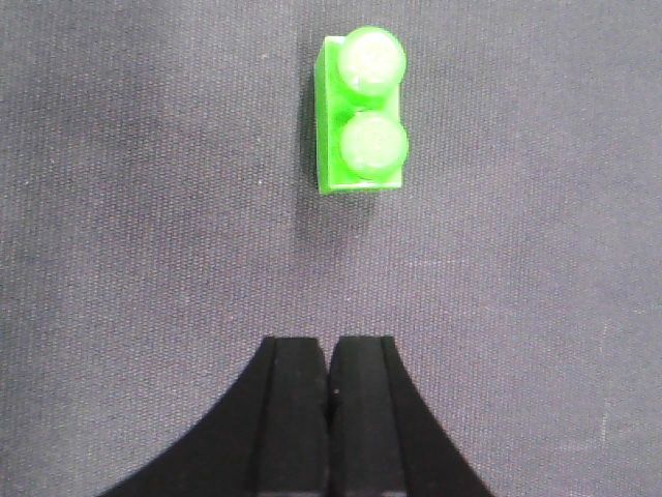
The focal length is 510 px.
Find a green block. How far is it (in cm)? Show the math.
Pixel: (359, 66)
Endpoints: (359, 28), (363, 189)
Apparent size = sqrt((363 - 359)**2 + (189 - 28)**2) = 161 px
Actual size ~ 6.3 cm
Depth = focal length * actual size / apparent size = 510 * 6.3 / 161 = 20.0 cm
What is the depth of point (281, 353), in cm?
9.8
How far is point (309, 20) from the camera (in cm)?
25.0
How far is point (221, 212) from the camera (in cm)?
24.2
